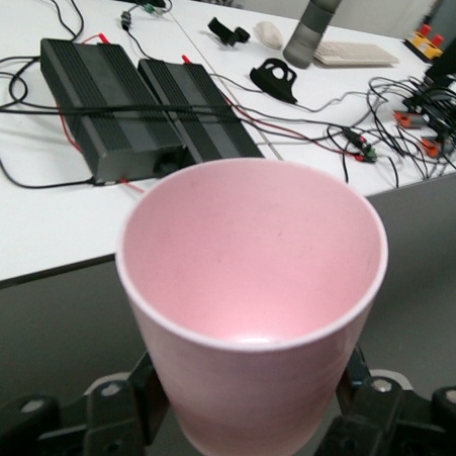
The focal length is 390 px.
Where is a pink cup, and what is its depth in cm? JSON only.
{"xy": [252, 259], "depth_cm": 14.7}
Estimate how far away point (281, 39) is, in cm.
104.1
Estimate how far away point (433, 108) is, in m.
1.158
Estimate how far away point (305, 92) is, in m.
0.948
